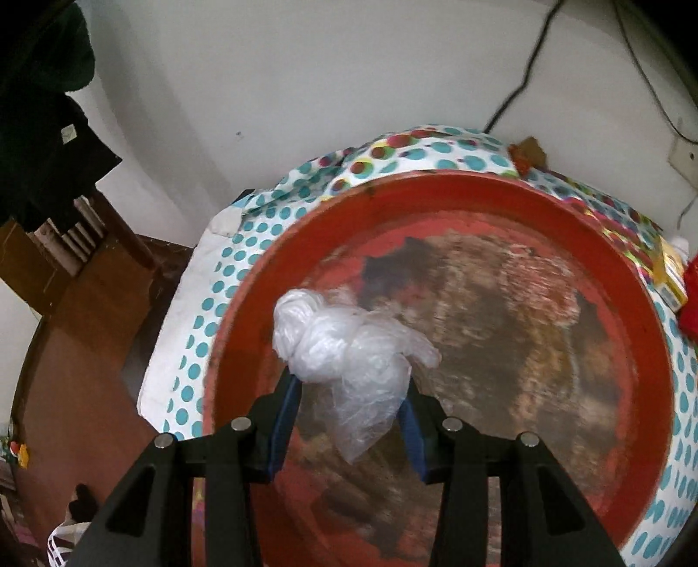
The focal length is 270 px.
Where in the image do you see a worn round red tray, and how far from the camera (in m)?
(436, 183), 0.199 m

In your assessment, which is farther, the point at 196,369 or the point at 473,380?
the point at 196,369

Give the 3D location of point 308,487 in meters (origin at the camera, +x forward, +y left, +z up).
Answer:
(0.123, 0.020, -0.105)

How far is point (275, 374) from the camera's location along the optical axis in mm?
161

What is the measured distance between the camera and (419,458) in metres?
0.07

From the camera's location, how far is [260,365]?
16.0 cm

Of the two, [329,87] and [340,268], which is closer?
[340,268]

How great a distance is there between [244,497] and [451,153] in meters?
0.30

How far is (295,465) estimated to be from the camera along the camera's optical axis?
131 millimetres

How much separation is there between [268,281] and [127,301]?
1.51m

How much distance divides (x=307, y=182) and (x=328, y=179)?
0.04 meters

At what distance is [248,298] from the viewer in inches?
6.14

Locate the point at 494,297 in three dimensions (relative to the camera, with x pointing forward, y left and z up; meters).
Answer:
(0.171, -0.107, 0.003)

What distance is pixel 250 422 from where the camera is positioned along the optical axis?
7.5 centimetres

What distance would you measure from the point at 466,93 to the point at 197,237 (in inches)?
39.63

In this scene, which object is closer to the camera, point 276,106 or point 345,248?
point 345,248

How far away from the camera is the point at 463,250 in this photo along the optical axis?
0.645 feet

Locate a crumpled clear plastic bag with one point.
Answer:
[344,344]

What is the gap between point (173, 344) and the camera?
36.3 centimetres
